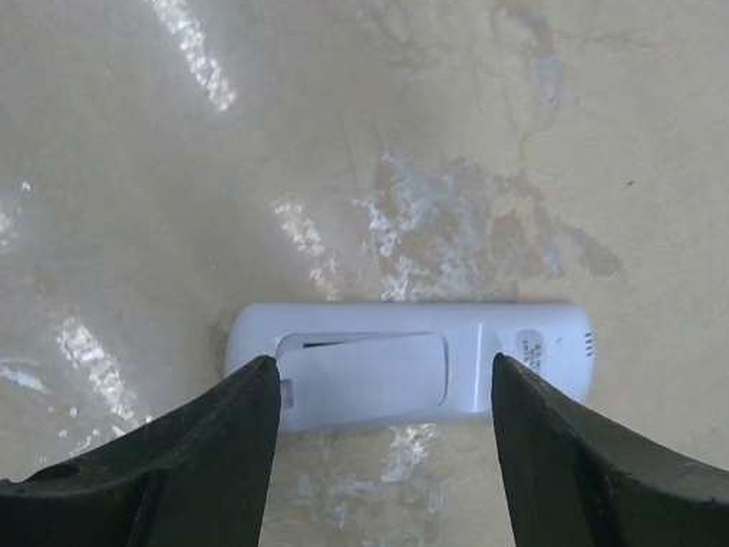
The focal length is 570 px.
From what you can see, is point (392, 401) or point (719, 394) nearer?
point (392, 401)

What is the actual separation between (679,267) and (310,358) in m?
0.176

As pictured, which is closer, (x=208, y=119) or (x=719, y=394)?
(x=208, y=119)

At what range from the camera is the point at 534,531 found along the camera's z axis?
0.099m

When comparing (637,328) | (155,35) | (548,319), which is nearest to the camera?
(155,35)

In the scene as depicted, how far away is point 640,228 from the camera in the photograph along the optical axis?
0.245m

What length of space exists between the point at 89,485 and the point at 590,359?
0.194 m

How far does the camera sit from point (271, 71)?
204mm

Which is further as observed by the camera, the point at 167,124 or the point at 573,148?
the point at 573,148

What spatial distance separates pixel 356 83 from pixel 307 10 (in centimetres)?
3.0

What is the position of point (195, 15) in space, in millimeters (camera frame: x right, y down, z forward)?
(-57, -87, 197)

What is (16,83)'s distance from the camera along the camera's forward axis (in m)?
0.185

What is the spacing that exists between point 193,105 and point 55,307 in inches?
3.22

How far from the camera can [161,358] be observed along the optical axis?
0.649 ft

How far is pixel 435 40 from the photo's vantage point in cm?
21.8

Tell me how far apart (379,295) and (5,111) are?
137 millimetres

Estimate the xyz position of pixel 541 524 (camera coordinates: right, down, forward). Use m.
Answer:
(0.031, 0.044, 0.094)

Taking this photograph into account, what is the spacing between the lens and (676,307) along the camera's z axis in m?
0.251

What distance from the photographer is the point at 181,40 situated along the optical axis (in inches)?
7.72

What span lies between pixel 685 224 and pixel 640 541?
0.762 ft

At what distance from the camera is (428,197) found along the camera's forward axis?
0.721 ft

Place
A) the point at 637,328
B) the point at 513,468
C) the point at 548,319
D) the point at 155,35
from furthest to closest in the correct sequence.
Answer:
the point at 637,328 → the point at 548,319 → the point at 155,35 → the point at 513,468

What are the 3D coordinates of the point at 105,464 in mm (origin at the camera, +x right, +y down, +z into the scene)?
(-36, 26, 78)
